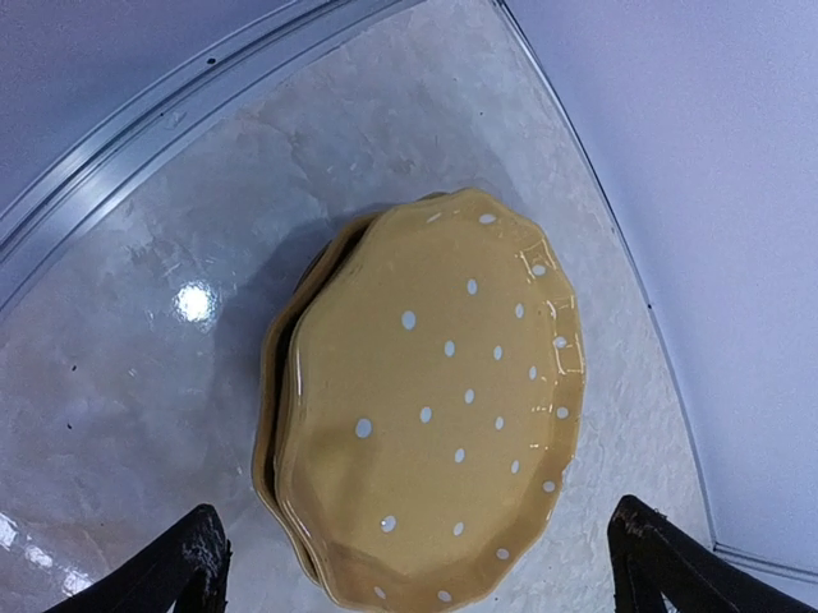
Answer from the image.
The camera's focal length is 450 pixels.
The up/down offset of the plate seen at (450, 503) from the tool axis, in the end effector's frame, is 9.5 cm down.
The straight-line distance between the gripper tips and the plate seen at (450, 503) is 12.9 cm.
